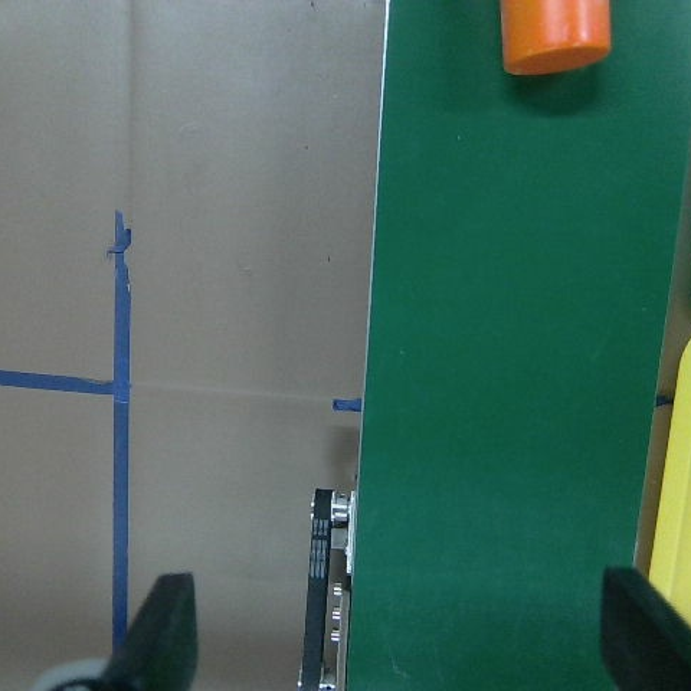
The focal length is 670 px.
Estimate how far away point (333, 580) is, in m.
0.382
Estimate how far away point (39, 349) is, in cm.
43.1
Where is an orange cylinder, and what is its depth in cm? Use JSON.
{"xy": [549, 35], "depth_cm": 28.9}
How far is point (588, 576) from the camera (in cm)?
35.7
